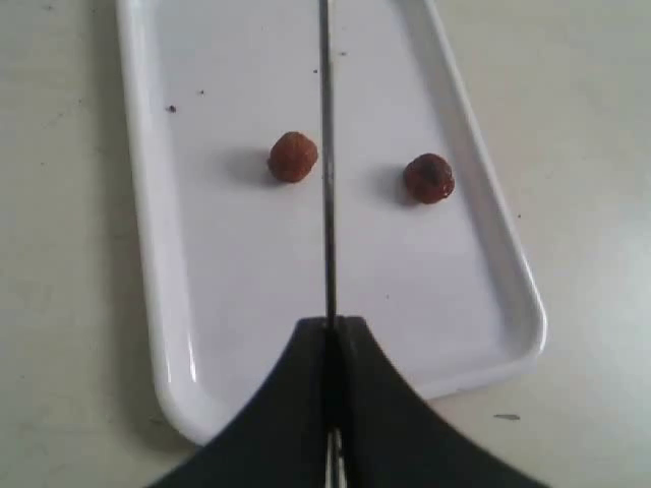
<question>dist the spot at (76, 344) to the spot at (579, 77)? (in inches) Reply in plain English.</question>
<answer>In the real scene, the spot at (76, 344) and the spot at (579, 77) are separated by 14.0in, point to point.</answer>
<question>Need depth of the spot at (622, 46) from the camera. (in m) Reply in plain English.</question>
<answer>From where the picture was taken, the spot at (622, 46) is about 0.385m away.</answer>
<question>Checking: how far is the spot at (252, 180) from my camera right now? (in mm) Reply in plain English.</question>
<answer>In camera coordinates, the spot at (252, 180) has a depth of 259mm.</answer>
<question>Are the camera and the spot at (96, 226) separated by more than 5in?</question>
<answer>Yep</answer>
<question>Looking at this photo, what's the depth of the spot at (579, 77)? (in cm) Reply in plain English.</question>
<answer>From the lens, the spot at (579, 77) is about 35.9cm away.</answer>
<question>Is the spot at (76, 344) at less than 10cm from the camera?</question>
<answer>Nope</answer>
